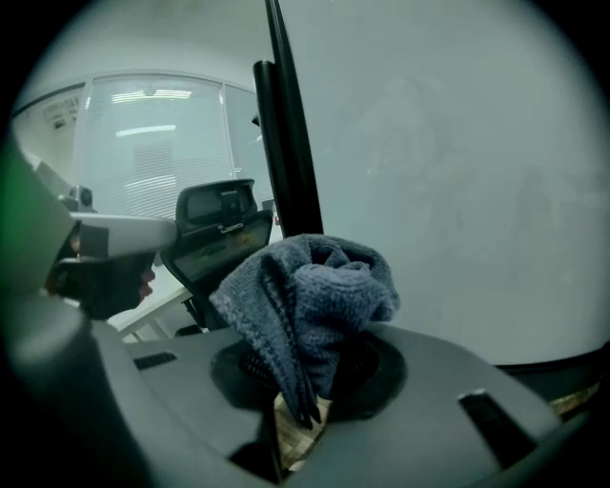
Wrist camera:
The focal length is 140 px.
Measure point [260, 220] to point [256, 239], straight line.
[A] 1 inch [B] 2 inches [C] 5 inches
Answer: [C] 5 inches
the depth at point [189, 227]?
[A] 16 inches [B] 23 inches
Answer: [A] 16 inches
Quick check: how far is point [208, 170] from point [237, 121]?
[A] 26 inches [B] 12 inches [C] 55 inches [D] 6 inches
Answer: [A] 26 inches
whether point [208, 170] is farther from the viewer than point [260, 220]
[A] Yes [B] No
Answer: [A] Yes
i need the depth for point [246, 240]
[A] 13 inches [B] 18 inches [C] 26 inches
Answer: [C] 26 inches
If you measured straight from point [189, 227] to point [175, 247] with a ruler, what would you get?
[A] 7 inches [B] 3 inches
Answer: [B] 3 inches
So how far away from us is point [237, 121] in this picture?
[A] 10 inches [B] 45 inches [C] 21 inches [D] 99 inches
Answer: [B] 45 inches
How far does the camera sit from point [256, 239]?
[A] 29 inches [B] 19 inches
Answer: [A] 29 inches
